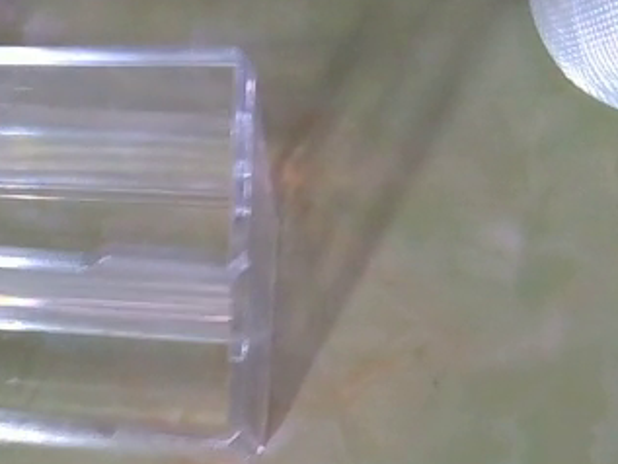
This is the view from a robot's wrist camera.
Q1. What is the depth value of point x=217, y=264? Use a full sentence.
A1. The range from the camera to point x=217, y=264 is 17.9 cm.

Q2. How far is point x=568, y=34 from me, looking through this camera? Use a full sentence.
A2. The distance from the camera to point x=568, y=34 is 16.2 cm.

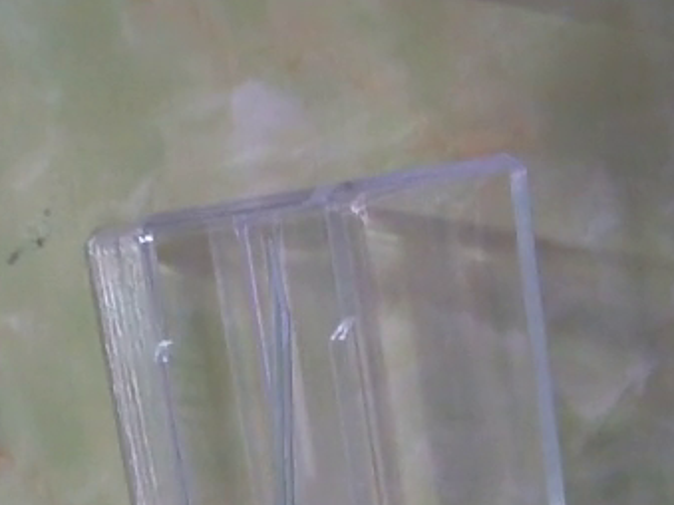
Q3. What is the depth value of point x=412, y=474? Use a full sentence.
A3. The range from the camera to point x=412, y=474 is 19.6 cm.

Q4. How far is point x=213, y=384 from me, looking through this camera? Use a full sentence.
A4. The distance from the camera to point x=213, y=384 is 18.7 cm.

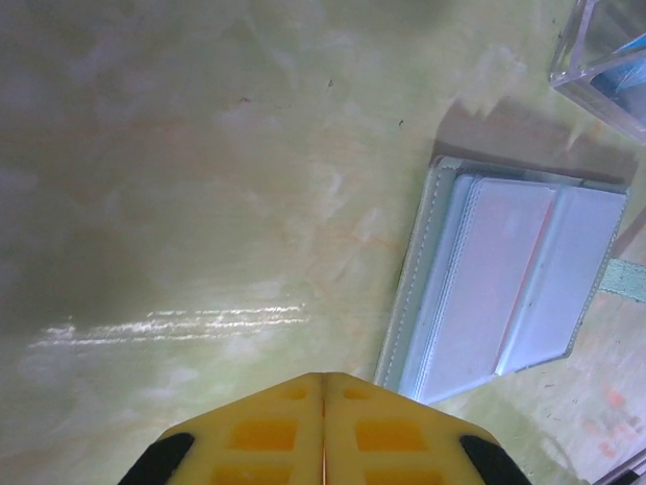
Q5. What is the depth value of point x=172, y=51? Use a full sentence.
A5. The range from the camera to point x=172, y=51 is 8.7 cm.

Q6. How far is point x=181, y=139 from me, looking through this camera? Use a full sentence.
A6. The distance from the camera to point x=181, y=139 is 9.4 cm.

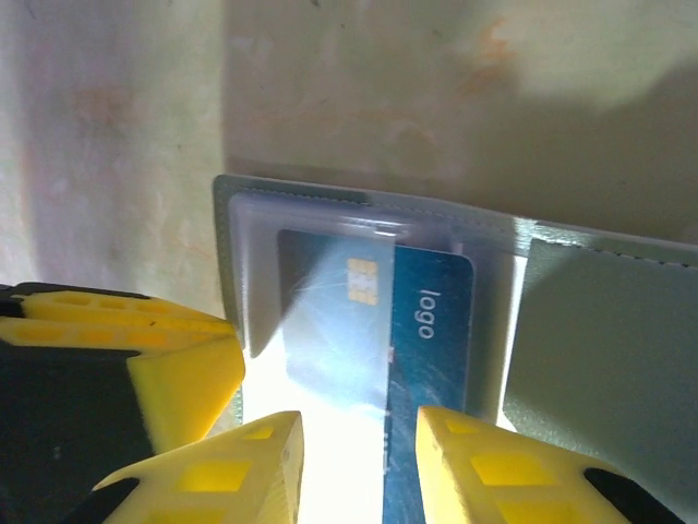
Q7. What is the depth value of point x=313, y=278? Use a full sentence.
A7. The range from the camera to point x=313, y=278 is 11.3 cm.

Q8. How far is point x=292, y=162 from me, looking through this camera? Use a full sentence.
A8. The distance from the camera to point x=292, y=162 is 12.4 cm.

